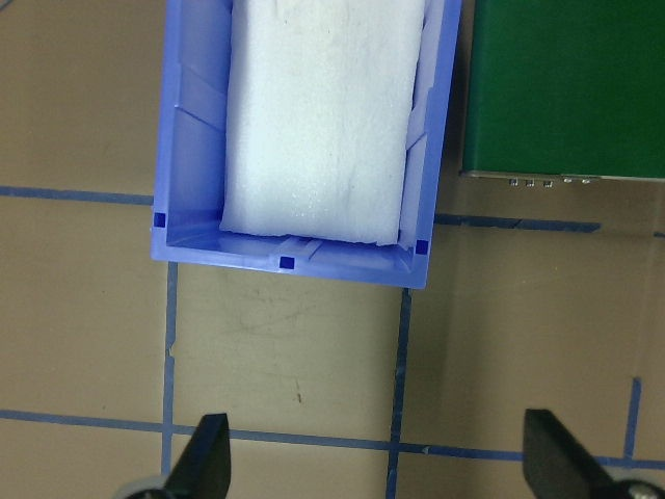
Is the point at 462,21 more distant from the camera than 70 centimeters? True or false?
False
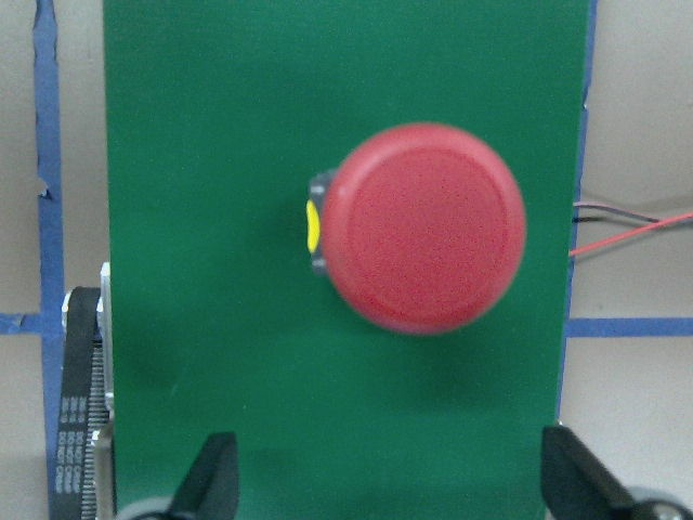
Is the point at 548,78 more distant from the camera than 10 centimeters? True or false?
True
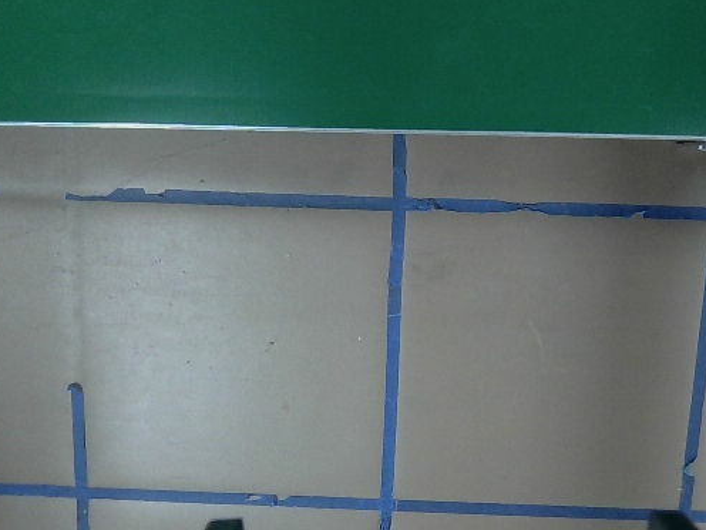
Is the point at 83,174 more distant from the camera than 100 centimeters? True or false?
False
